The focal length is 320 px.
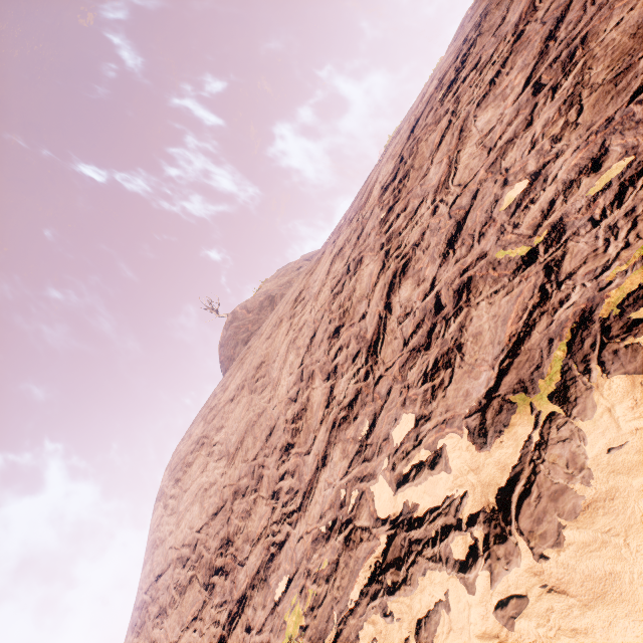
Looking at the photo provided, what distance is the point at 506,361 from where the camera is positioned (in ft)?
9.25

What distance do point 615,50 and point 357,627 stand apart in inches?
236

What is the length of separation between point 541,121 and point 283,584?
296 inches

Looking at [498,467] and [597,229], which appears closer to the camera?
[498,467]

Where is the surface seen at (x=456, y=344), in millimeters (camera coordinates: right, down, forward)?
(1541, 258, 3666)

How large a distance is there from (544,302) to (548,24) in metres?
4.64

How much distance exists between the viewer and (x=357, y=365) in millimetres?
6102

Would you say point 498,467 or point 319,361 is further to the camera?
point 319,361

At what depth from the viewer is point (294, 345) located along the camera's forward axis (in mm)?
9758

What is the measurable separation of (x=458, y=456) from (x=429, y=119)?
7542 millimetres

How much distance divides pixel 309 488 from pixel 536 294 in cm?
503

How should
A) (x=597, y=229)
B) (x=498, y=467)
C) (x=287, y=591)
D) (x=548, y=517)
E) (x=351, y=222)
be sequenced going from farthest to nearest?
(x=351, y=222) → (x=287, y=591) → (x=597, y=229) → (x=498, y=467) → (x=548, y=517)

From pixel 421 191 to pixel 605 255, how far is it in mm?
4307

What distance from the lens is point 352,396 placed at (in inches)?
230

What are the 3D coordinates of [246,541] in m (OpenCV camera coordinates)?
(-1.73, 5.07, 7.42)

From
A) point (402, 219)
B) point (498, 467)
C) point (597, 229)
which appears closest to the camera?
point (498, 467)

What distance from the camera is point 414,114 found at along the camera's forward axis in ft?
29.1

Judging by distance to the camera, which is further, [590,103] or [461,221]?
[461,221]

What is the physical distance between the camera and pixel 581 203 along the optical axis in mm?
2775

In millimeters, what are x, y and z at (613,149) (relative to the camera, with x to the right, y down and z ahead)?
(2438, -1439, 2686)

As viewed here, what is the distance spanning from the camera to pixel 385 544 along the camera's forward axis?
3166 mm

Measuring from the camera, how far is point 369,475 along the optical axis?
13.8ft

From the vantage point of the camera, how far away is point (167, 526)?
11.4 meters
